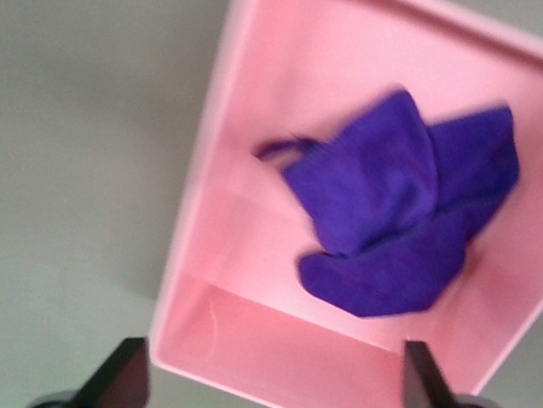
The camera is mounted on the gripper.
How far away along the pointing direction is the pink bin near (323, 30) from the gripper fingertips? 198 mm
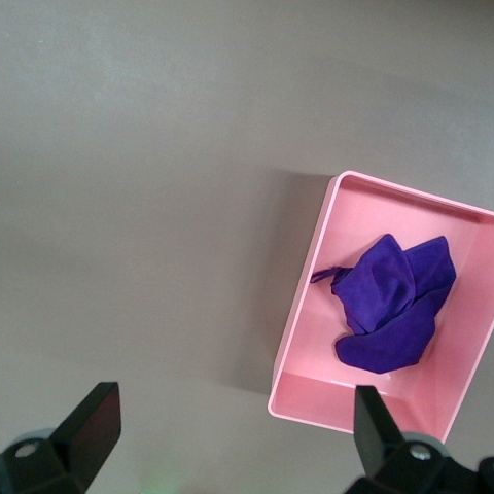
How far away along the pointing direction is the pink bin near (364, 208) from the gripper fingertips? 398 mm
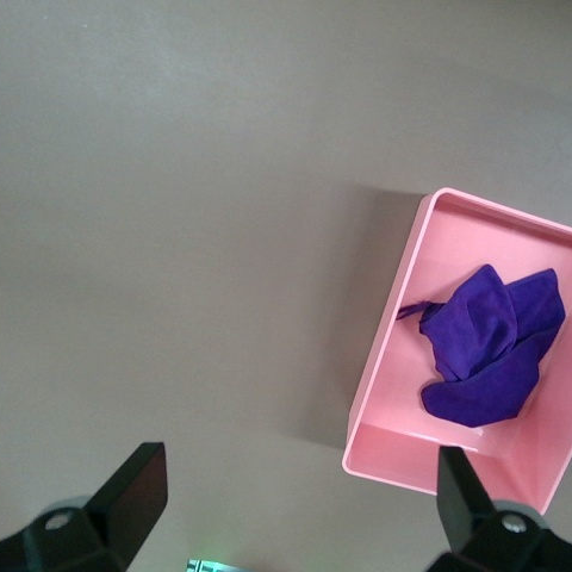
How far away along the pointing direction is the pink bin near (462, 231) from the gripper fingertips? 391 mm
